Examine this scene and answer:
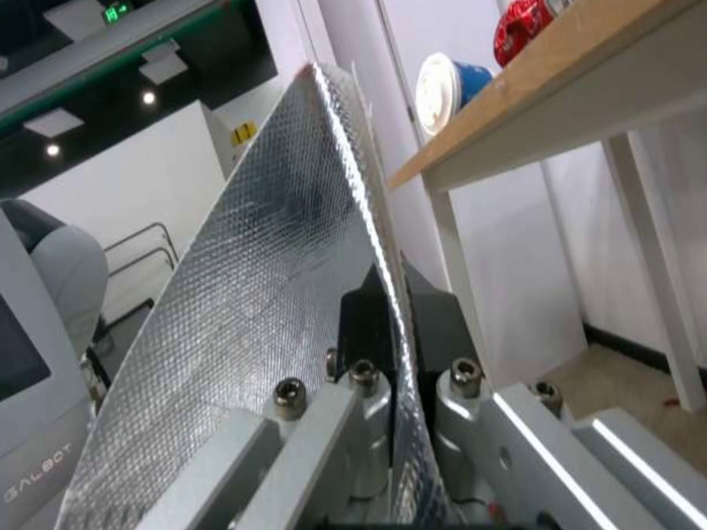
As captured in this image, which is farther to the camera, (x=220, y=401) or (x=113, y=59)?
(x=113, y=59)

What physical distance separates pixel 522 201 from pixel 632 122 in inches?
44.64

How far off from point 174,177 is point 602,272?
9.986 ft

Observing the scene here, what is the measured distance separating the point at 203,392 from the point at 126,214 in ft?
11.300

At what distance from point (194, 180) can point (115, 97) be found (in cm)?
288.0

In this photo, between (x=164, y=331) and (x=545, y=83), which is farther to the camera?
(x=545, y=83)

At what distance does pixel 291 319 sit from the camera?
0.551ft

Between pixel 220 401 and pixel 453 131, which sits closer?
pixel 220 401

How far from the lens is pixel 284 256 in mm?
163

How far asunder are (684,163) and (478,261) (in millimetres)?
607

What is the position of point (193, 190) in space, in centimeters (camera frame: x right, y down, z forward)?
(-132.9, -46.3, 312.3)

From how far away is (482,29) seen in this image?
4.187 feet

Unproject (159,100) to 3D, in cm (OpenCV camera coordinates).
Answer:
(-267.0, -169.9, 518.5)

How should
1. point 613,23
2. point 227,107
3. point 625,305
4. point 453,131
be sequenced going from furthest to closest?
point 227,107
point 625,305
point 453,131
point 613,23

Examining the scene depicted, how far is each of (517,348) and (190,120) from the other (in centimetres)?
290.9

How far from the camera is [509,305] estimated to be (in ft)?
4.417

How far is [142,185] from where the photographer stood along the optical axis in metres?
3.103

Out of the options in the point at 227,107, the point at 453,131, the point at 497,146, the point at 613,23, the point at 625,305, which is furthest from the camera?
the point at 227,107

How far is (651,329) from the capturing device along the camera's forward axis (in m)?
1.097

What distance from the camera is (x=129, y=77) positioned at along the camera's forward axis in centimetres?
478.1

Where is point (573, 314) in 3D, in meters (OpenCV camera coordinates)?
(0.811, 0.138, 1.359)

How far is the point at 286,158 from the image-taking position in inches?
5.99

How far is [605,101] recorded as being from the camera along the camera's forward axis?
27.9 cm
